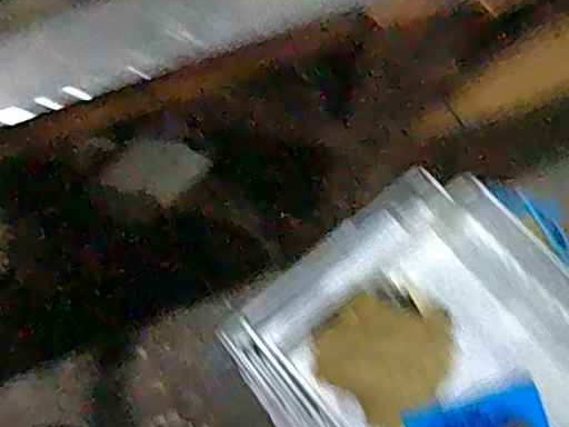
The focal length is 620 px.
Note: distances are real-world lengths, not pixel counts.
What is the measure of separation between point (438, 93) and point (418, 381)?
0.532m

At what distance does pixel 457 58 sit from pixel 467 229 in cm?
34.0

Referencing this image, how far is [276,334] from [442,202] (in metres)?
0.297

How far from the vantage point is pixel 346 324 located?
863 millimetres

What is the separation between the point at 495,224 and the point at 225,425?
34.26 inches

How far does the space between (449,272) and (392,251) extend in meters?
0.082

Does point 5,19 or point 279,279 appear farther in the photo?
point 279,279

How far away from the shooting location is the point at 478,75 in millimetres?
1093

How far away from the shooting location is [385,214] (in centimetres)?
90.6

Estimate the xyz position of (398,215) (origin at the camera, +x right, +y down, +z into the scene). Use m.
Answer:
(0.163, 0.003, 0.900)

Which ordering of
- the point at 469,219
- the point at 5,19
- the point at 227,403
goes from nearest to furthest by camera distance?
the point at 5,19 → the point at 469,219 → the point at 227,403

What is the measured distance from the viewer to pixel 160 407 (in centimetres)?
144.6

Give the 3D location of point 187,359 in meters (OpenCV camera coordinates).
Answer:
(-0.230, 0.347, 1.456)

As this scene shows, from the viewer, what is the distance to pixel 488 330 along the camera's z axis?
2.859 feet

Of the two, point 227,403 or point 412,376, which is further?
point 227,403

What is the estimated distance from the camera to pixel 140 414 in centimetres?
143.9

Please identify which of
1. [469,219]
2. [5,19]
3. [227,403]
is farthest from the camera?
[227,403]

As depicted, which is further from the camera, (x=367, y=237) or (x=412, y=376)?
(x=367, y=237)

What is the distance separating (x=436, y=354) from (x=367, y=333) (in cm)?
9.3

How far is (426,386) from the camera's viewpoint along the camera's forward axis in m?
0.804

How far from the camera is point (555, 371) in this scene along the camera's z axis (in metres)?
0.841

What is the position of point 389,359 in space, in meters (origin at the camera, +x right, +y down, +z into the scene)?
(0.140, 0.195, 0.833)

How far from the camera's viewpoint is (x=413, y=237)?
2.914 feet
